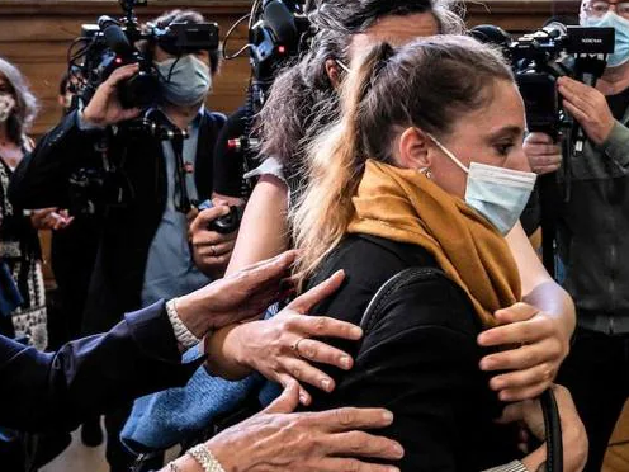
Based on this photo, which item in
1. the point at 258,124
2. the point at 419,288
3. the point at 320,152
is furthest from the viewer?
the point at 258,124

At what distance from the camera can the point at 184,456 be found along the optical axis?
3.49 feet

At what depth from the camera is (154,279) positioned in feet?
8.61

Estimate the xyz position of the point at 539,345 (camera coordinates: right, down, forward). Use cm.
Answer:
(27, 13, 114)

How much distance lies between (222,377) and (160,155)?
147 centimetres

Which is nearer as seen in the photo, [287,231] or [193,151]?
[287,231]

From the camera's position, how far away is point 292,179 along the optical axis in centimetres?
148

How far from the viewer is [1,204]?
9.80 ft

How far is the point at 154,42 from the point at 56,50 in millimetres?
3538

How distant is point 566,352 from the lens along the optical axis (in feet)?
4.14

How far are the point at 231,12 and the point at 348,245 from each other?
535cm

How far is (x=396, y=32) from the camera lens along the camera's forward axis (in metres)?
1.51

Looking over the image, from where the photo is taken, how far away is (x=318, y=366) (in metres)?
1.09

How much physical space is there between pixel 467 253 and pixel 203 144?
1.78 meters

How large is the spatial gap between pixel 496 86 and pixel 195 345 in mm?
557

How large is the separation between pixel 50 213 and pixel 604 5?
1.92m

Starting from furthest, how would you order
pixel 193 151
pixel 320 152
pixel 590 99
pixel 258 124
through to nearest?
1. pixel 193 151
2. pixel 590 99
3. pixel 258 124
4. pixel 320 152

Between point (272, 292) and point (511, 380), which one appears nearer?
point (511, 380)

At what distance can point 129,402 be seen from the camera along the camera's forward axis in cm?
140

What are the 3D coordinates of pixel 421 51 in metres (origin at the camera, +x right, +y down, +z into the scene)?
(0.14, -0.24, 1.25)

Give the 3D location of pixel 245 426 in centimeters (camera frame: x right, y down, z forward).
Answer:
(-8, 21, 106)

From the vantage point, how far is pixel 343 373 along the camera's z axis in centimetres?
107

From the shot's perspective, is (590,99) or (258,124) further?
(590,99)
